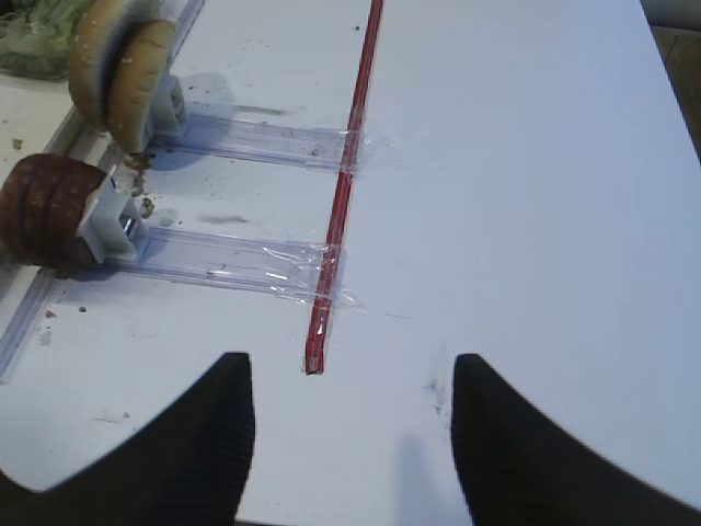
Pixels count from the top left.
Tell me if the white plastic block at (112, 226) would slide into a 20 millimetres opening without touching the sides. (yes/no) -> No.
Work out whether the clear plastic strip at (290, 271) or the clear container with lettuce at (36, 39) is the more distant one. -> The clear container with lettuce.
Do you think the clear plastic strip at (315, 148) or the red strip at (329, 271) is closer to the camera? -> The red strip.
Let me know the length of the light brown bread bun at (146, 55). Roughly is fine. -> 81 millimetres.
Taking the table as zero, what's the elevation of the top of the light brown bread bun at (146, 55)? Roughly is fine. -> 87 millimetres.
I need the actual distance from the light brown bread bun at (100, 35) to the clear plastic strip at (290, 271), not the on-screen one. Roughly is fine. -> 173 millimetres.
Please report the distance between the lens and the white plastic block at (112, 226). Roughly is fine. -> 300 millimetres.
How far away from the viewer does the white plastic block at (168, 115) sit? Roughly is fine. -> 374 millimetres.
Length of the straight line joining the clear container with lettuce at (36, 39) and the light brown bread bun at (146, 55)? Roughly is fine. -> 156 millimetres.
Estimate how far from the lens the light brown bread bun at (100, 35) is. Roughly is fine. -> 305 millimetres.
